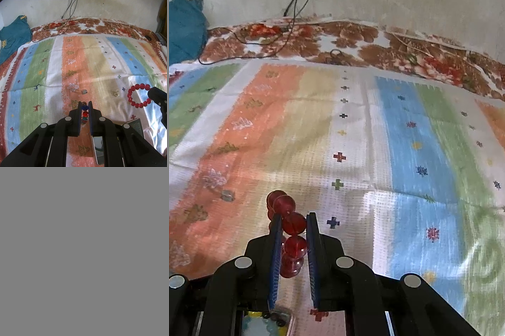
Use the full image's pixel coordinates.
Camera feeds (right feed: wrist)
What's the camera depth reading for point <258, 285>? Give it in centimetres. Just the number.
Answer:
6.3
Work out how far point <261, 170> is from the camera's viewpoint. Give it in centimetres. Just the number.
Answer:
31.0
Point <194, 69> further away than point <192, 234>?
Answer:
yes
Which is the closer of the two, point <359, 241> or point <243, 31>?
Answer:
point <359, 241>
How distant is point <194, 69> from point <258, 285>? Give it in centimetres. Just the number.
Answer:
74.0
